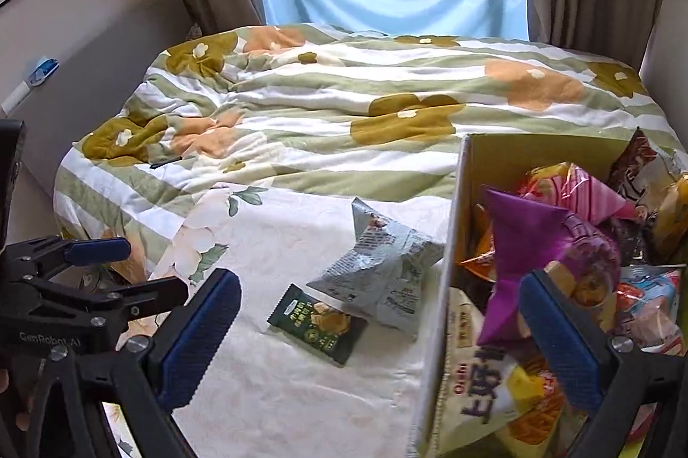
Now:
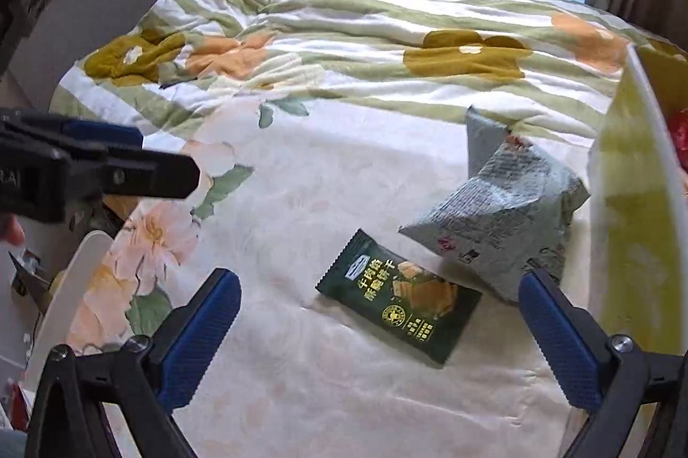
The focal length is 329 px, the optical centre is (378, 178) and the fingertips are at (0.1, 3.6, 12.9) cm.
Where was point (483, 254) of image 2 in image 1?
[358, 296]
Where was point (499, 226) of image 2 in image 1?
[362, 278]
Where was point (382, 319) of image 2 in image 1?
[305, 338]
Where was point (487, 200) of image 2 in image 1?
[352, 264]
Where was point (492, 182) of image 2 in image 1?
[359, 252]
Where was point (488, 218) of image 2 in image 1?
[353, 275]
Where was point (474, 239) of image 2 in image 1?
[350, 288]
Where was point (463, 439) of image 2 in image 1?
[359, 413]
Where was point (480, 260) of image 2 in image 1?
[357, 300]
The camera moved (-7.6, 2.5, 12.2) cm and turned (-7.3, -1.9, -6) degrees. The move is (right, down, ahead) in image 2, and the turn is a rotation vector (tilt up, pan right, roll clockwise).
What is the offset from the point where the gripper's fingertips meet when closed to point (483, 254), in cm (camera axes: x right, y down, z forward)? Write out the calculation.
Same point in image 1: (358, 296)
Lens distortion: small
With the camera's turn undone = (358, 296) rotated by (7.3, 1.9, 6) degrees = (360, 248)
Parallax in x = 360 - 483 = -123 px
Pixels from centre = 360 - 378 = -18 px
Depth = (focal length * move right - pixels from centre * move ahead) / parallax = (329 * (-7.6) - (-18) * 12.2) / (-123) = (-2500.4 - (-219.6)) / (-123) = -2280.8 / (-123) = 18.5 cm
Right of the camera ≈ 6.3 cm
Down from the camera ≈ 4.5 cm
From the fingertips = (right, down, depth) - fingertips = (6.3, 4.5, 18.5) - (0.1, 3.6, 12.9) = (6.2, 0.9, 5.6) cm
Between the fingers? no
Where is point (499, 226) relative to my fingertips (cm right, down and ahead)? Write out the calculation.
Same point in image 1: (362, 278)
Lens distortion: small
With the camera's turn undone = (362, 278) rotated by (7.3, 1.9, 6) degrees = (365, 232)
Parallax in x = 365 - 499 = -134 px
Pixels from centre = 365 - 378 = -13 px
Depth = (focal length * move right - pixels from centre * move ahead) / parallax = (329 * (-7.6) - (-13) * 12.2) / (-134) = (-2500.4 - (-158.6)) / (-134) = -2341.8 / (-134) = 17.5 cm
Right of the camera ≈ 6.9 cm
Down from the camera ≈ 2.7 cm
From the fingertips = (right, down, depth) - fingertips = (6.9, 2.7, 17.5) - (0.1, 3.6, 12.9) = (6.8, -0.9, 4.6) cm
Between the fingers? no
